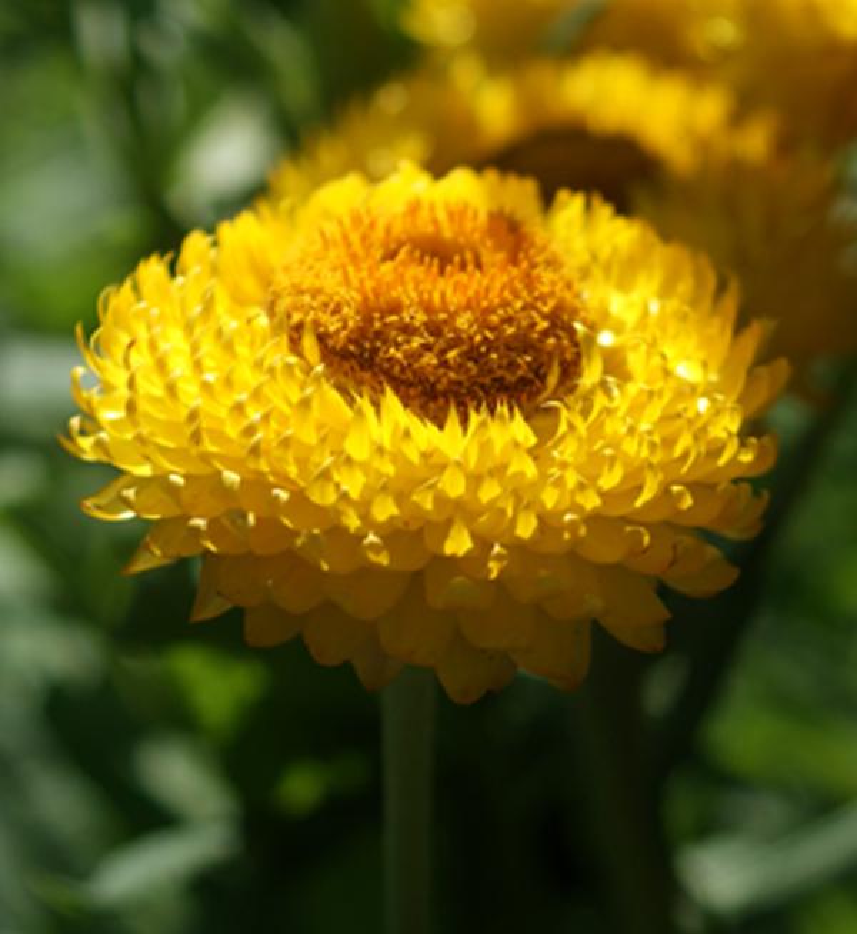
From the viewpoint of this photo, the brown center of flower located at (433, 306) is 22 cm away.
From the viewpoint of this photo, the out-of-focus leaf located at (160, 863) is 27 cm away.
From the viewpoint of this photo, the spot at (297, 60) is 32 cm away.
From the viewpoint of this photo, the spot at (693, 689) is 27 cm away.
From the viewpoint of this photo, the spot at (170, 442) is 21 cm away.
From the viewpoint of this photo, the spot at (89, 651) is 31 cm away.
The estimated distance from the spot at (89, 651) to the brown center of flower located at (433, 306) is 10 cm.
